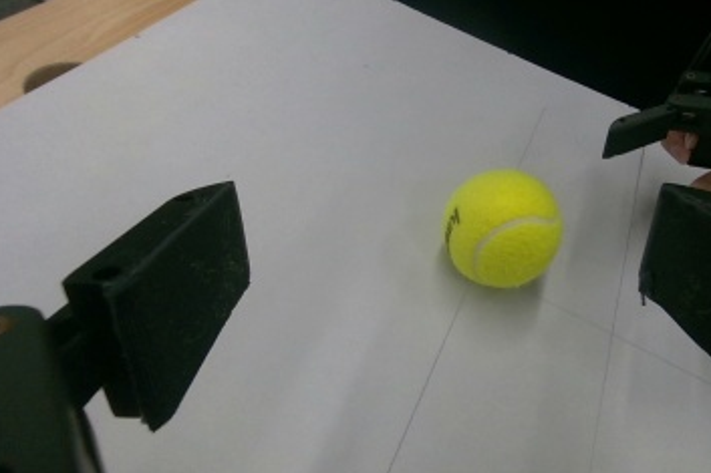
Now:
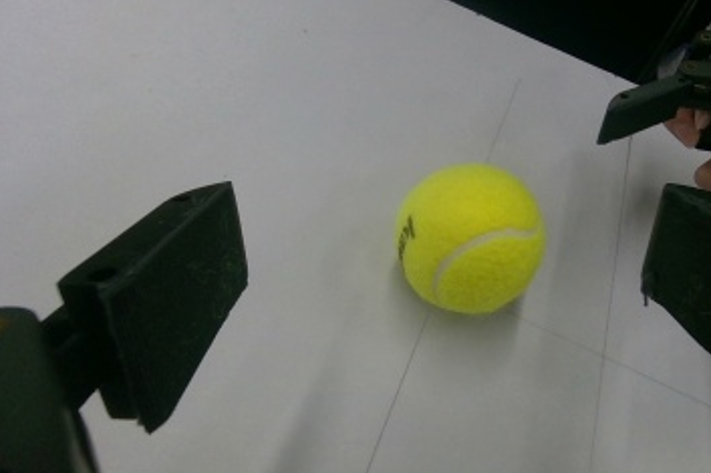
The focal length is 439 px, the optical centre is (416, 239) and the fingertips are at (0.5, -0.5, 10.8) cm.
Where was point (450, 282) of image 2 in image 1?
[486, 256]
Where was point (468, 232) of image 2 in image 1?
[502, 218]
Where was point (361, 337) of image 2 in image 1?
[413, 303]
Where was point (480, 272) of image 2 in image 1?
[510, 250]
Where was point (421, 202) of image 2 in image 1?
[465, 196]
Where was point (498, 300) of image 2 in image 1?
[524, 274]
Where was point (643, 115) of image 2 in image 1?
[638, 136]
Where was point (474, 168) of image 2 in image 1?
[506, 171]
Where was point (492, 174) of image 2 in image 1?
[521, 176]
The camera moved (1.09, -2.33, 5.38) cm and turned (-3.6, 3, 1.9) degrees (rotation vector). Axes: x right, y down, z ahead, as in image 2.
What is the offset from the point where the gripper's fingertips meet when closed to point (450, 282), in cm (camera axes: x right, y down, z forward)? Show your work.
Same point in image 1: (486, 256)
Lens distortion: small
Without the rotation = (486, 256) rotated by (3.6, -3, -1.9) degrees = (463, 226)
Parallax in y = 226 − 282 = -56 px
Pixels from centre = 226 − 239 = -13 px
Depth = (focal length × move down − pixels from centre × move ahead) / parallax = (439 × (-2.33) − (-13) × 5.38) / (-56) = (-1022.87 − (-69.94)) / (-56) = -952.93 / (-56) = 17.0 cm
Right of the camera = (x − centre x) × depth / focal length = (450 − 416) × 17.0 / 439 = 1.3 cm
Down from the camera = (y − centre y) × depth / focal length = (282 − 239) × 17.0 / 439 = 1.7 cm
Offset = (right, down, depth) − fingertips = (1.3, 1.7, 17.0) − (0.5, -0.5, 10.8) = (0.8, 2.2, 6.2) cm
Between the fingers? no
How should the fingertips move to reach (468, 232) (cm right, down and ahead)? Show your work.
Same point in image 1: (502, 218)
Lens distortion: small
Without the rotation = (502, 218) rotated by (3.6, -3, -1.9) degrees = (478, 188)
Parallax in y = 188 − 232 = -44 px
Pixels from centre = 188 − 239 = -51 px
Depth = (focal length × move down − pixels from centre × move ahead) / parallax = (439 × (-2.33) − (-51) × 5.38) / (-44) = (-1022.87 − (-274.38)) / (-44) = -748.49 / (-44) = 17.0 cm
Right of the camera = (x − centre x) × depth / focal length = (468 − 416) × 17.0 / 439 = 2.0 cm
Down from the camera = (y − centre y) × depth / focal length = (232 − 239) × 17.0 / 439 = -0.3 cm
Offset = (right, down, depth) − fingertips = (2.0, -0.3, 17.0) − (0.5, -0.5, 10.8) = (1.5, 0.2, 6.2) cm
Between the fingers? no
